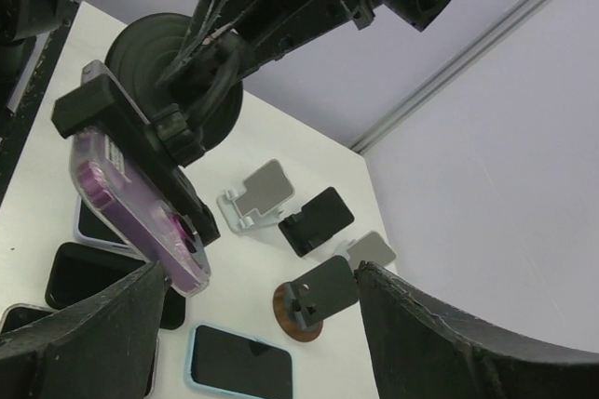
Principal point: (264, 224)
(1) State the position of the phone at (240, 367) relative to the fingertips of the gripper as x, y, z values in mm, with the camera axes being x right, y down, z forward.
Solution: (-27, 155, 331)
